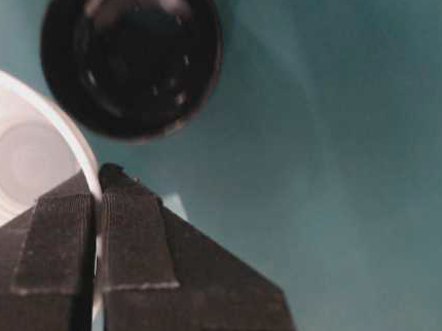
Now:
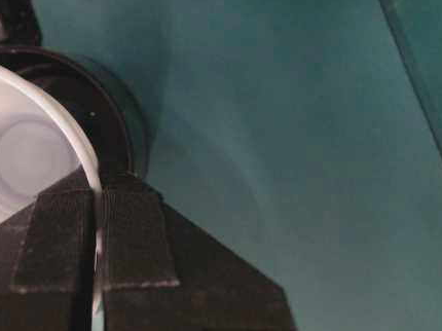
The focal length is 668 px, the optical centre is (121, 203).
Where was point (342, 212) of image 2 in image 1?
[387, 123]
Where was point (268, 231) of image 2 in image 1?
[322, 137]
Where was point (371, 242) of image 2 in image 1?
[409, 150]
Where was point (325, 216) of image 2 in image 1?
[372, 126]
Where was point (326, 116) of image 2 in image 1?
[380, 39]
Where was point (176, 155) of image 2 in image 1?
[249, 68]
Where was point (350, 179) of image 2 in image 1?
[395, 95]
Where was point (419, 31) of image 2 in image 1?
out of view
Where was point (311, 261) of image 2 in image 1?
[357, 164]
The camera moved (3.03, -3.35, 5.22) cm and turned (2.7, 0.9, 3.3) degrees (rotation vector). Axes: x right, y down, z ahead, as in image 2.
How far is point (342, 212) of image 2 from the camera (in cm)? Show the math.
Match in image 1: (387, 123)
Lens distortion: small
With the camera's turn undone = (387, 123) rotated by (-2.7, -0.9, -3.3) degrees = (370, 140)
Disparity in y = 140 - 212 = -72 px
Pixels from centre = 140 - 203 = -63 px
Depth = (focal length × move down - pixels from centre × move ahead) / disparity = (668 × (-3.35) - (-63) × 5.22) / (-72) = (-2237.8 - (-328.86)) / (-72) = -1908.94 / (-72) = 26.5 cm
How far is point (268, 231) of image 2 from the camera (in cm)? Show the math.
Match in image 1: (322, 137)
Lens distortion: small
With the camera's turn undone = (322, 137) rotated by (-2.7, -0.9, -3.3) degrees = (307, 158)
Disparity in y = 158 - 231 = -73 px
Pixels from centre = 158 - 203 = -45 px
Depth = (focal length × move down - pixels from centre × move ahead) / disparity = (668 × (-3.35) - (-45) × 5.22) / (-73) = (-2237.8 - (-234.9)) / (-73) = -2002.9 / (-73) = 27.4 cm
